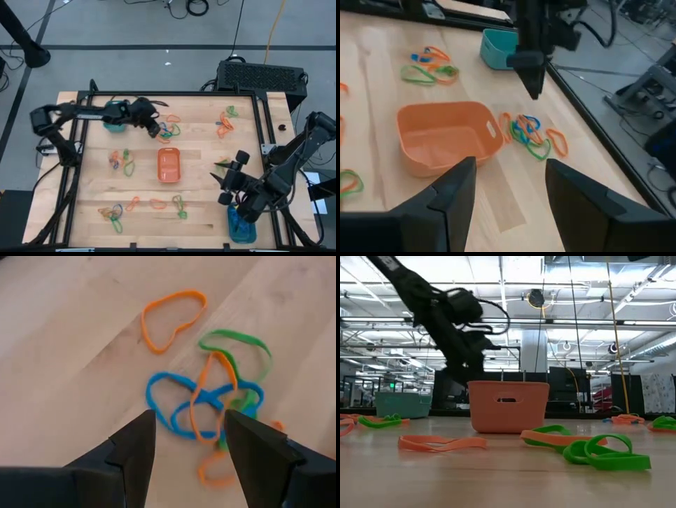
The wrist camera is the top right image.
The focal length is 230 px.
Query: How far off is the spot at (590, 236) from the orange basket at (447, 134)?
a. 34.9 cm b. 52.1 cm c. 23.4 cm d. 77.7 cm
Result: a
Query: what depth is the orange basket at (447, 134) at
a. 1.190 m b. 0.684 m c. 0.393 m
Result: c
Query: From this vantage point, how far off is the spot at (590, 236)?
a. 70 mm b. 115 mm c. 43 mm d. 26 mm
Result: a
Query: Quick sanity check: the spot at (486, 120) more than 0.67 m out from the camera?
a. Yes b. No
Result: b
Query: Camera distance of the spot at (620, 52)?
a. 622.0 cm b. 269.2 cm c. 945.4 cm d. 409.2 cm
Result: d
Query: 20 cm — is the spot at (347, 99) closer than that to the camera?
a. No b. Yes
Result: a
